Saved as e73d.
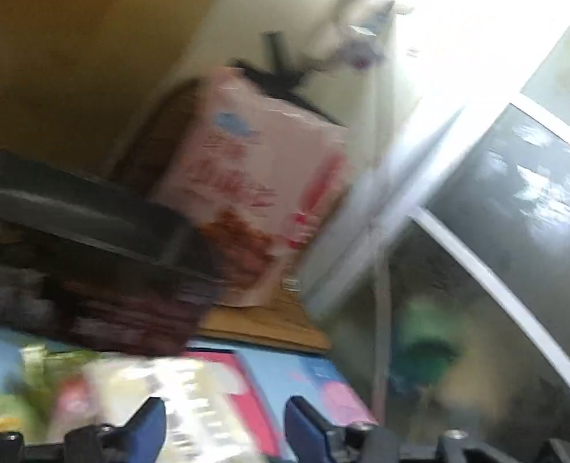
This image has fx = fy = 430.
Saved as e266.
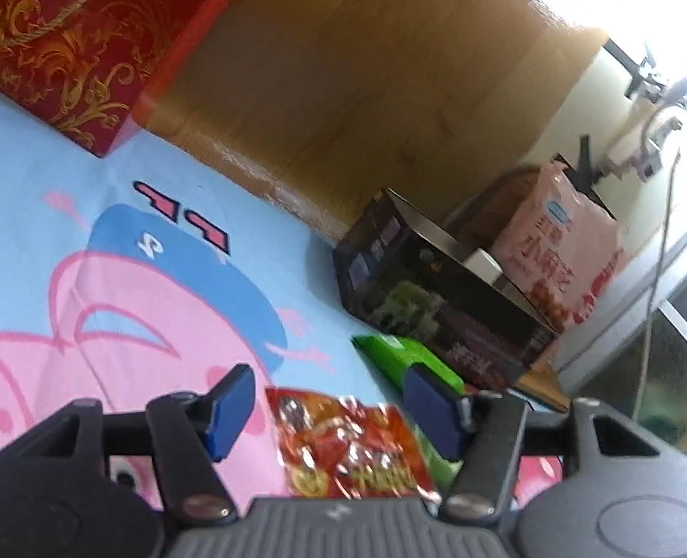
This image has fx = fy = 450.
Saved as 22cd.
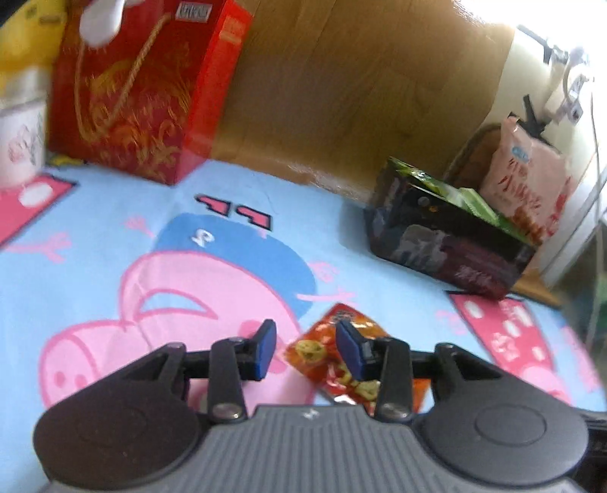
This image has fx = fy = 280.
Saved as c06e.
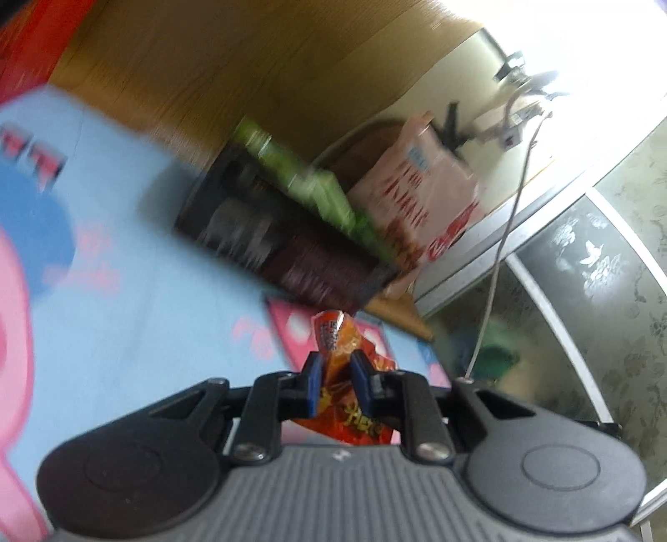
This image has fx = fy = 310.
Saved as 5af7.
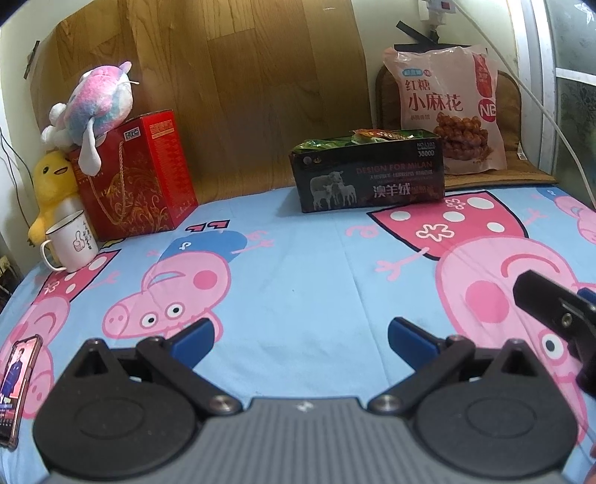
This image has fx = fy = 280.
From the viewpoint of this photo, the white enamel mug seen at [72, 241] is 34.0 cm away.
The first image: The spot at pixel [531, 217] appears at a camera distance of 58.2 cm.
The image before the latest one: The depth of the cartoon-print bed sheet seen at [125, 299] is 14.3 cm.
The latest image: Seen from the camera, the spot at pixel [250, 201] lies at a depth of 45.3 cm.
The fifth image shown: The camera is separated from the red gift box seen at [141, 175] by 37.0 cm.
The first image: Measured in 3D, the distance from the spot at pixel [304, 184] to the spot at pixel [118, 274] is 26.2 cm.
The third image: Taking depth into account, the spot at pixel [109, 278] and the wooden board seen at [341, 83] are 33.3 cm apart.
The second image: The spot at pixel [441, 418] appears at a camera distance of 10.7 cm.
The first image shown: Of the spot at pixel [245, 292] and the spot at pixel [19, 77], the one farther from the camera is the spot at pixel [245, 292].
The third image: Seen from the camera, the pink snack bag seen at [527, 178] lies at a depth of 33.4 cm.
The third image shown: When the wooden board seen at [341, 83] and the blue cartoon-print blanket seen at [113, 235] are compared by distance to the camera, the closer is the blue cartoon-print blanket.
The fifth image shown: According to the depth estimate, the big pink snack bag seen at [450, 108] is 36.7 cm from the camera.
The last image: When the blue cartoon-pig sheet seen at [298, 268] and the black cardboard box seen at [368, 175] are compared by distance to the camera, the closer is the blue cartoon-pig sheet.
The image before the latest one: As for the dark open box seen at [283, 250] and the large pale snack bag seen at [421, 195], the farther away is the large pale snack bag.
